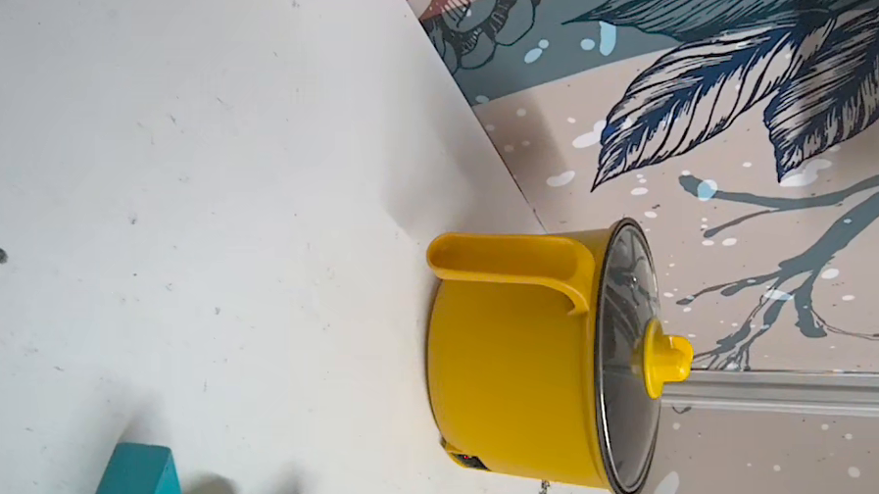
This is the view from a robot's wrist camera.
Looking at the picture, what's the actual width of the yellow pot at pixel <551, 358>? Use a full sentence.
The yellow pot at pixel <551, 358> has a width of 17.0 cm.
